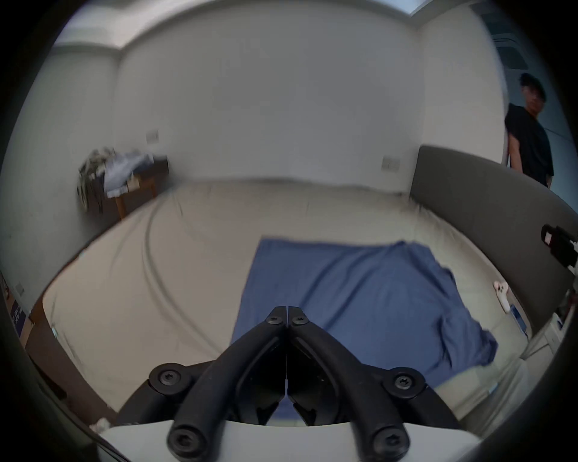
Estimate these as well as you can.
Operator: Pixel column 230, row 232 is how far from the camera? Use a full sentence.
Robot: In camera coordinates, pixel column 230, row 232 has a depth of 0.595 m.
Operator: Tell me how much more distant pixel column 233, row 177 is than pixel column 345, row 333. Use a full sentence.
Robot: The difference in camera distance, pixel column 233, row 177 minus pixel column 345, row 333, is 1.049 m.
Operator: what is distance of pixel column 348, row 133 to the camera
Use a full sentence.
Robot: The depth of pixel column 348, row 133 is 1.129 m.
